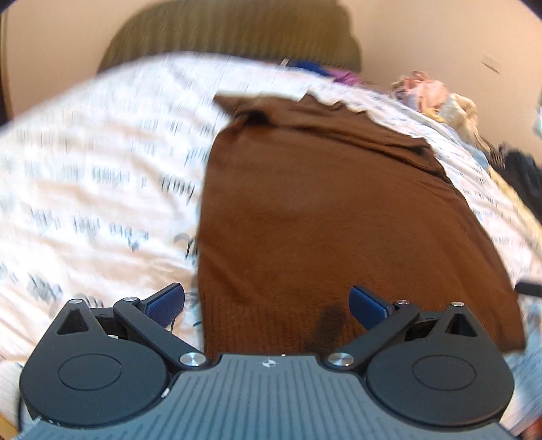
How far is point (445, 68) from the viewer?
137.0 centimetres

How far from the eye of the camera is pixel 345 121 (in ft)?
1.43

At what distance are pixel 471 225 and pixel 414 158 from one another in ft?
0.56

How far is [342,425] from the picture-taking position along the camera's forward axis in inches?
1.55

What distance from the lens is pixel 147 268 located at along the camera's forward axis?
0.15 metres

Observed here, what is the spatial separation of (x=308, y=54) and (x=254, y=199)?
1675mm

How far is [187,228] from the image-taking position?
185 millimetres

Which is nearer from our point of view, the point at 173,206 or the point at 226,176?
the point at 173,206

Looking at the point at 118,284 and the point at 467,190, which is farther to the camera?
the point at 467,190

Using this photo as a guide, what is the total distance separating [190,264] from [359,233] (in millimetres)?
147

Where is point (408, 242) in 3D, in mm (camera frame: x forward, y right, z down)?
(223, 141, 14)

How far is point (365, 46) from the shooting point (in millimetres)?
1745

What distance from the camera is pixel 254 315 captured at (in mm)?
145

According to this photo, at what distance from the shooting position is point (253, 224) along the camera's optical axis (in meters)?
0.20

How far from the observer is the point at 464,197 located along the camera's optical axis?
33.5 centimetres

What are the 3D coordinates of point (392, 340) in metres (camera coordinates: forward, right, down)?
(0.069, 0.041, 0.037)

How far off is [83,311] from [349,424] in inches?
3.80

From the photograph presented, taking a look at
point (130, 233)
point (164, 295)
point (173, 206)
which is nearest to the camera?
point (164, 295)

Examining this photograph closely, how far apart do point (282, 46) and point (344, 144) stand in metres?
1.29

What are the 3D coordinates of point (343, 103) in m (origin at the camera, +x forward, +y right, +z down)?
(0.509, 0.176, -0.285)

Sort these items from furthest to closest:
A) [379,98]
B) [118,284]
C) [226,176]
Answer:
1. [379,98]
2. [226,176]
3. [118,284]

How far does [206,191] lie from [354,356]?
177 millimetres

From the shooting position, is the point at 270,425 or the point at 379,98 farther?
the point at 379,98
